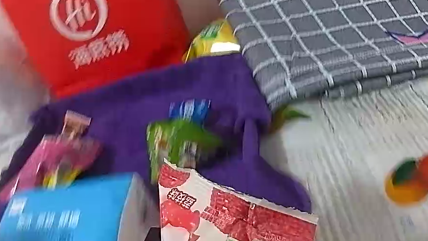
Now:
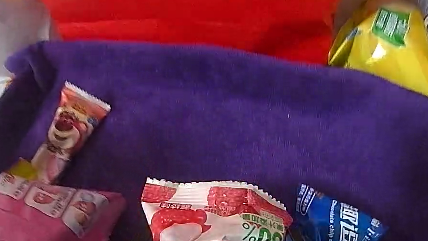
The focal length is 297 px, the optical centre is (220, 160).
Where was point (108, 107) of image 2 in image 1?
[90, 119]
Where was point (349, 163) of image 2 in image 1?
[199, 96]
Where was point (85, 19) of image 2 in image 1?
[68, 85]
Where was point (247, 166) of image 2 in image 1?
[153, 116]
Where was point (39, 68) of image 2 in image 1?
[48, 116]
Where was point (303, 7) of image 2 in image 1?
[159, 42]
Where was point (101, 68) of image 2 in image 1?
[82, 106]
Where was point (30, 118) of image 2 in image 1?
hidden
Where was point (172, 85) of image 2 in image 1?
[117, 101]
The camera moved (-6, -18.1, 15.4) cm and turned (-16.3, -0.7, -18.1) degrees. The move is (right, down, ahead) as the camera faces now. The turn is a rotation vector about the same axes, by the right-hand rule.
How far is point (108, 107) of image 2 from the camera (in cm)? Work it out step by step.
Match in image 1: (90, 119)
Lens distortion: too large to triangulate
Estimated depth ≈ 21.1 cm
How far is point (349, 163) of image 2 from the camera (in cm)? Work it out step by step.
Match in image 1: (199, 96)
Lens distortion: too large to triangulate
Estimated depth ≈ 16.9 cm
